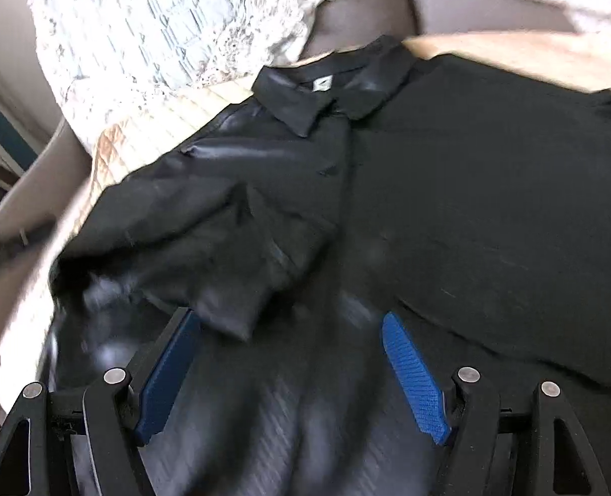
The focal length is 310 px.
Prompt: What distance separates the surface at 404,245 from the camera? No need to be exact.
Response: About 18 cm from the camera.

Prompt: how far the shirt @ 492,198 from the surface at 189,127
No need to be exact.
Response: Just about 36 cm.

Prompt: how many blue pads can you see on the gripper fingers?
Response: There are two blue pads.

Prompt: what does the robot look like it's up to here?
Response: It looks like it's folding or arranging a black garment.

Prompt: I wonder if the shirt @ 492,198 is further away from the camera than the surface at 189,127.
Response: no

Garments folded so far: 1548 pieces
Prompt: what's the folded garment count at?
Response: It's at 1548 pieces.

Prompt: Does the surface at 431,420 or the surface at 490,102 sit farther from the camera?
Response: I'd go with the surface at 490,102.

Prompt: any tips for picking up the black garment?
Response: Pinch a fold gently, lift slowly.

